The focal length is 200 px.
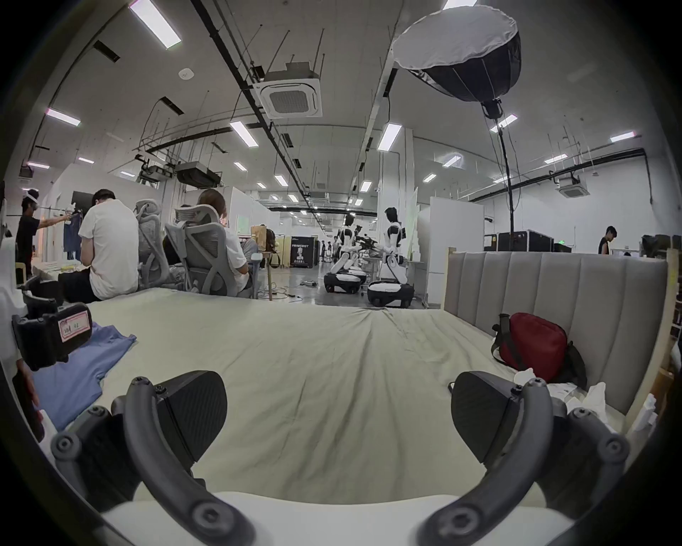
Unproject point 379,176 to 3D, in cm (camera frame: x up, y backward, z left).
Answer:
(328.2, -629.1, -130.0)

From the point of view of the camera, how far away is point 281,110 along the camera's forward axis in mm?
2660

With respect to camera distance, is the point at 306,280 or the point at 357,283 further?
the point at 306,280

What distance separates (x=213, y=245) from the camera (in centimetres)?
101.0

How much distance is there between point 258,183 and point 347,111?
14.869ft

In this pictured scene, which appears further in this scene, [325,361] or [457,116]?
[457,116]

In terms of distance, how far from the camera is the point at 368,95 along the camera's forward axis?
3691mm

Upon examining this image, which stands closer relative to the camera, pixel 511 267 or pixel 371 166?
pixel 511 267

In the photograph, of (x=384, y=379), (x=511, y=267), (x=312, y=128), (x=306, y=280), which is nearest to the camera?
(x=384, y=379)

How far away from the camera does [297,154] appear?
6.632 m

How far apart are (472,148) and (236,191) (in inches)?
336.88

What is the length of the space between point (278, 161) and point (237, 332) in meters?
7.467

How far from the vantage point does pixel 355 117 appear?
15.481ft

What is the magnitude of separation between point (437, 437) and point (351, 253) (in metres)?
3.755

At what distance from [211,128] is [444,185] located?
8167mm

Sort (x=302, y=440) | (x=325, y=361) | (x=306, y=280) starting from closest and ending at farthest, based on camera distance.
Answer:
(x=302, y=440) → (x=325, y=361) → (x=306, y=280)

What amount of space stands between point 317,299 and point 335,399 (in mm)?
2943

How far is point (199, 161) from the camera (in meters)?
5.331

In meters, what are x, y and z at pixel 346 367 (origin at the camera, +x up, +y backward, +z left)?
(-0.242, -0.486, -0.015)

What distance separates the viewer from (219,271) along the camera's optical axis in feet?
3.666

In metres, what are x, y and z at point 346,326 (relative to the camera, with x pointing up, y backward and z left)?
(-0.213, -0.792, -0.023)

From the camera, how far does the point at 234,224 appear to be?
642.7 cm

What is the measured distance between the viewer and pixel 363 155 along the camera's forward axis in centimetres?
604.0
